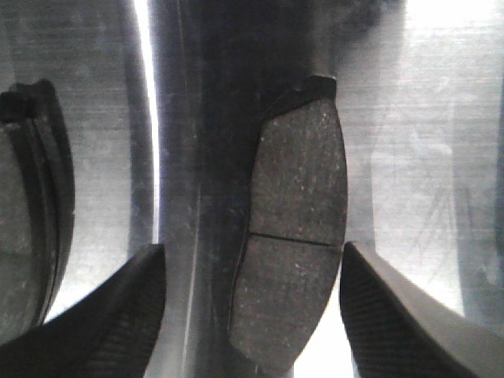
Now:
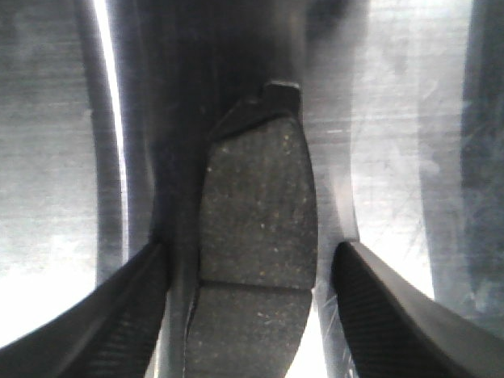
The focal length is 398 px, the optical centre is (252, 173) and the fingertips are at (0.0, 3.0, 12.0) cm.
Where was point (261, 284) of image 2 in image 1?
[299, 239]
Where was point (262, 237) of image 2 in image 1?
[301, 197]
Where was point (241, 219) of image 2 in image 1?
[285, 181]
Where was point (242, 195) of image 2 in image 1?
[287, 162]
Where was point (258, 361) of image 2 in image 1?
[294, 309]
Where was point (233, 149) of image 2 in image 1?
[281, 123]
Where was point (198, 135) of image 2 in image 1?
[252, 116]
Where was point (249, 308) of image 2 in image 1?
[288, 260]
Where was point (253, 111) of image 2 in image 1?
[298, 96]
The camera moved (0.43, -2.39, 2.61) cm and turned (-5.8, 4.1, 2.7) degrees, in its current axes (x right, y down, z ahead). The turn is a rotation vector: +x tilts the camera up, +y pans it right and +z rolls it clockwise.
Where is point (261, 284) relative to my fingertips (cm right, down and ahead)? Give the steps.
In image 1: (299, 239)
Lens distortion: small
Corrected for the turn = (299, 239) rotated by (5.8, -4.1, -2.7) degrees = (272, 196)
Parallax in y = 196 - 284 = -88 px
Pixels from centre = 196 - 173 = 23 px
Depth = (focal length * move down - pixels from centre * move ahead) / parallax = (398 * (-2.39) - 23 * 2.61) / (-88) = (-951.22 - 60.03) / (-88) = -1011.25 / (-88) = 11.5 cm
Right of the camera = (x - centre x) * depth / focal length = (261 - 252) * 11.5 / 398 = 0.3 cm
Down from the camera = (y - centre y) * depth / focal length = (284 - 173) * 11.5 / 398 = 3.2 cm
Offset = (right, down, depth) - fingertips = (0.3, 3.2, 11.5) - (0.0, 3.0, 12.0) = (0.3, 0.2, -0.5) cm
Is that point where the fingertips would close? yes
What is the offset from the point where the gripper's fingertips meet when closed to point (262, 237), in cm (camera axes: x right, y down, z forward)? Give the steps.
In image 1: (301, 197)
Lens distortion: small
Corrected for the turn = (301, 197) rotated by (5.8, -4.1, -2.7) degrees = (272, 155)
Parallax in y = 155 - 237 = -82 px
Pixels from centre = 155 - 173 = -18 px
Depth = (focal length * move down - pixels from centre * move ahead) / parallax = (398 * (-2.39) - (-18) * 2.61) / (-82) = (-951.22 - (-46.98)) / (-82) = -904.24 / (-82) = 11.0 cm
Right of the camera = (x - centre x) * depth / focal length = (262 - 252) * 11.0 / 398 = 0.3 cm
Down from the camera = (y - centre y) * depth / focal length = (237 - 173) * 11.0 / 398 = 1.8 cm
Offset = (right, down, depth) - fingertips = (0.3, 1.8, 11.0) - (0.0, 3.0, 12.0) = (0.3, -1.2, -1.0) cm
Is that point where the fingertips would close? maybe
